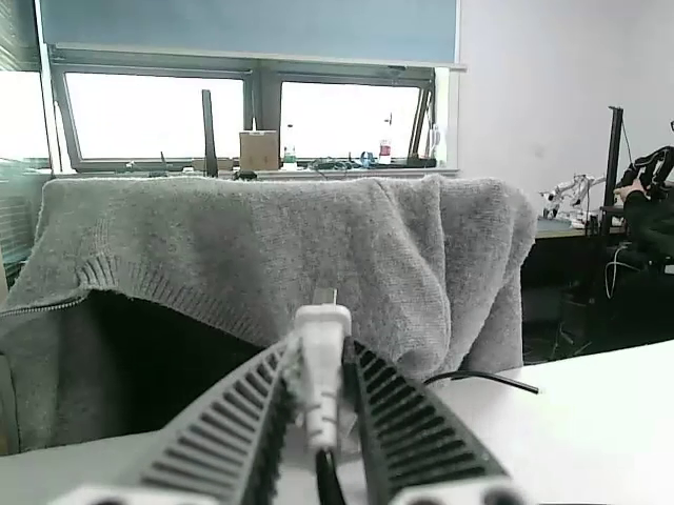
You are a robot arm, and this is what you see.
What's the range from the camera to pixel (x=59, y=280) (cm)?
38.3 cm
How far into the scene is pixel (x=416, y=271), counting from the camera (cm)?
38.0 cm
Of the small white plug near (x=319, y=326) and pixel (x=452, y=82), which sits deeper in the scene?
Pixel (x=452, y=82)
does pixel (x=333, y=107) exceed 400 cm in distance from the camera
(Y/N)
N
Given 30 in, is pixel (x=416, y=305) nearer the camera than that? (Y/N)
Y
